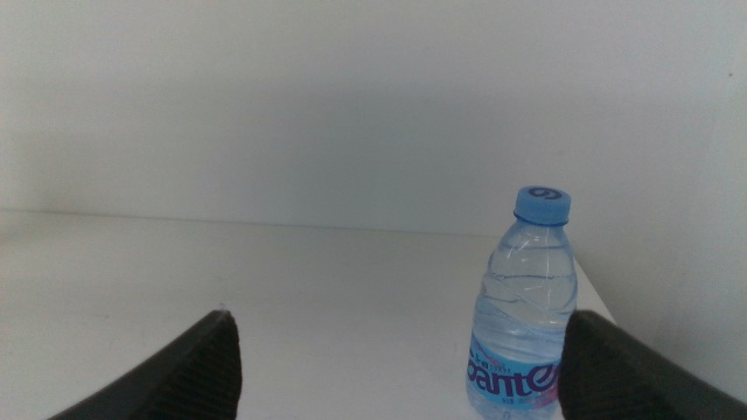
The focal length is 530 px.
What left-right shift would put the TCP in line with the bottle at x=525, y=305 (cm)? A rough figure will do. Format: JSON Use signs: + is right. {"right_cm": 9}
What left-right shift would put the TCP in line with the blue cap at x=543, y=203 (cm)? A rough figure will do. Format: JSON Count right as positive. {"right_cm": 9}
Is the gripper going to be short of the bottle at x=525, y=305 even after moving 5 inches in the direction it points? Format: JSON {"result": true}
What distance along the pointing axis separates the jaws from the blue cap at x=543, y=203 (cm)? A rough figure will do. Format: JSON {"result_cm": 19}
